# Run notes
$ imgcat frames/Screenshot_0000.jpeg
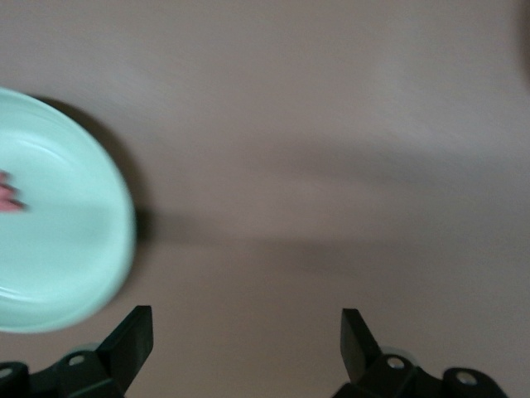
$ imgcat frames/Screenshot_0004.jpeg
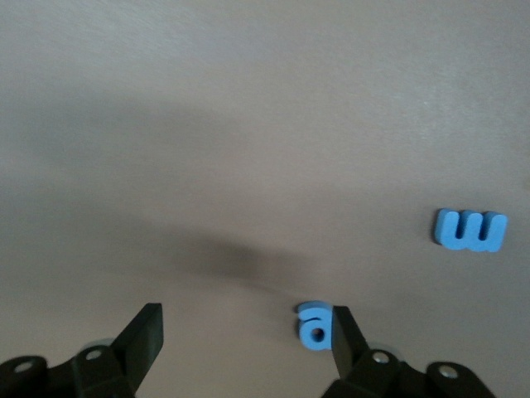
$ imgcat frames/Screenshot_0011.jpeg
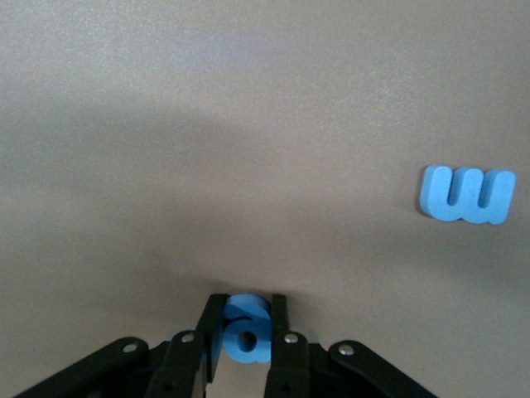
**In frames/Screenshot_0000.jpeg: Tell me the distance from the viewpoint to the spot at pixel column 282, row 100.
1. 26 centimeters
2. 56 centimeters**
1

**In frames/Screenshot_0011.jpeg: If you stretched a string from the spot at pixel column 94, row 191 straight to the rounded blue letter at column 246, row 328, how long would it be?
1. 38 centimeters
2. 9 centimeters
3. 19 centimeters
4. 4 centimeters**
2

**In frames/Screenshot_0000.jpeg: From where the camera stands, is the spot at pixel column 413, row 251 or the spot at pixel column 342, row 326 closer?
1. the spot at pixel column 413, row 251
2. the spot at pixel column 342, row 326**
2

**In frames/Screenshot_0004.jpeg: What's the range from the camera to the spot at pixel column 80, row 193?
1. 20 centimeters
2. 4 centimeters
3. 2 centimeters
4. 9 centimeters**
1

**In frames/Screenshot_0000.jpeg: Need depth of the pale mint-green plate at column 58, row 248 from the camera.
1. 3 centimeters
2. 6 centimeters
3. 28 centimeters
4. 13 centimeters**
3

